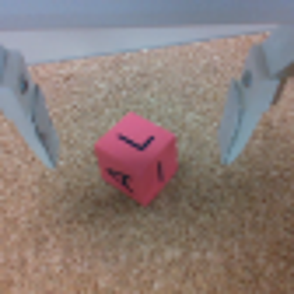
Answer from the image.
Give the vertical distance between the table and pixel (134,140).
3.7 cm

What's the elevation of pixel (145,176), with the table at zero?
2.9 cm

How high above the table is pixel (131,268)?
0.0 cm

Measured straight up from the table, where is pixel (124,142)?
3.6 cm

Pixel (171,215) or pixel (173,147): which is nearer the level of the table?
pixel (171,215)

